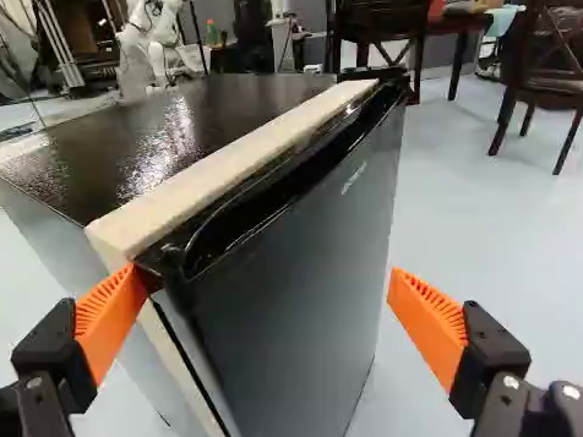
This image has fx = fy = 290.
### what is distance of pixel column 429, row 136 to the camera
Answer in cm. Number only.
223.4

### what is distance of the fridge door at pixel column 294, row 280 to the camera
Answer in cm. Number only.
27.5

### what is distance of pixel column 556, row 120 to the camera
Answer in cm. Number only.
225.2

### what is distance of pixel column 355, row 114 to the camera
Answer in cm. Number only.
34.9

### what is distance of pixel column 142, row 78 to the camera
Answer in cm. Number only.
246.9

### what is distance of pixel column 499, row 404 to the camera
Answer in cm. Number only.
10.1

